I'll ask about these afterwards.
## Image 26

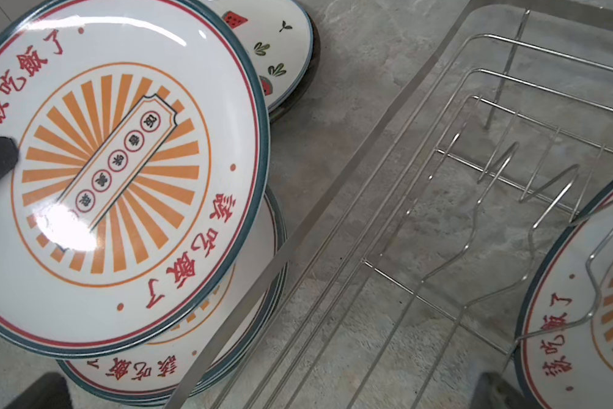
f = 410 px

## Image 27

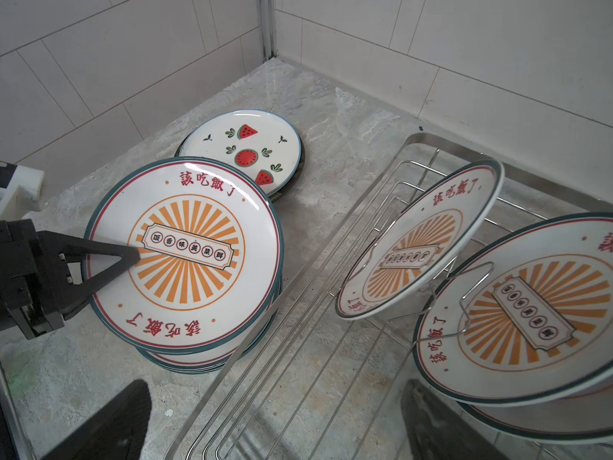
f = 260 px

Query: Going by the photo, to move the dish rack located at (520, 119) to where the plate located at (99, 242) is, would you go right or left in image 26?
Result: left
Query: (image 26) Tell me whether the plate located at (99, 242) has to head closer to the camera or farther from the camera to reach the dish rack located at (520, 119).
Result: farther
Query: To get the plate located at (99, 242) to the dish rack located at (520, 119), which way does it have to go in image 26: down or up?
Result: up
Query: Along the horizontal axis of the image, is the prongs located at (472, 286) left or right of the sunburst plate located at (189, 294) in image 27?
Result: right
